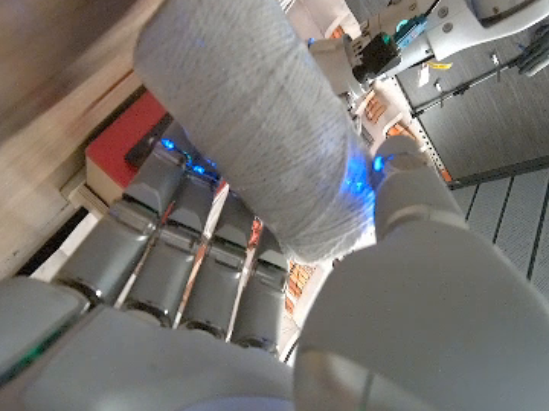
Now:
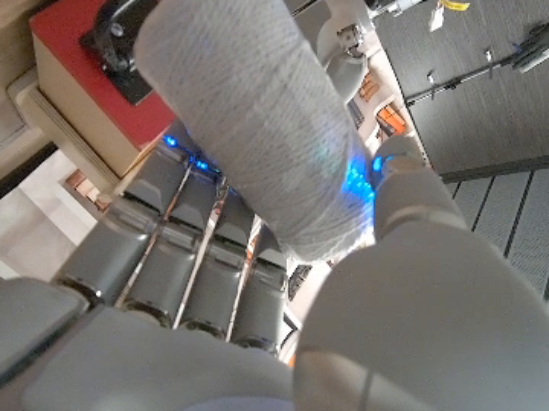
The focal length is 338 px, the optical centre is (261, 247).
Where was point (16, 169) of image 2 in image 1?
[55, 234]
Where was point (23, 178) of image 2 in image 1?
[63, 241]
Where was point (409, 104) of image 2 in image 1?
[418, 113]
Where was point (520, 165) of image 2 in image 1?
[539, 162]
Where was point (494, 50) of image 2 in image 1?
[500, 54]
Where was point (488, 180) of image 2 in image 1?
[508, 180]
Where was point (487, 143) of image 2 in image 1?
[502, 144]
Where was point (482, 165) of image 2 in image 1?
[500, 165]
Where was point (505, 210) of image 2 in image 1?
[528, 210]
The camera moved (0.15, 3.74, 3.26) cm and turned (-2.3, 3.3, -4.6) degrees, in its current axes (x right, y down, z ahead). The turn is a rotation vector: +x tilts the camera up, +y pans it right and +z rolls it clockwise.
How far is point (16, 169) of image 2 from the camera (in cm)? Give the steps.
In image 1: (55, 234)
Lens distortion: small, but non-square pixels can throw off triangulation
Estimated depth ≈ 55.9 cm
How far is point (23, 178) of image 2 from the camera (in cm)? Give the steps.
In image 1: (63, 241)
Lens distortion: small, but non-square pixels can throw off triangulation
Estimated depth ≈ 56.1 cm
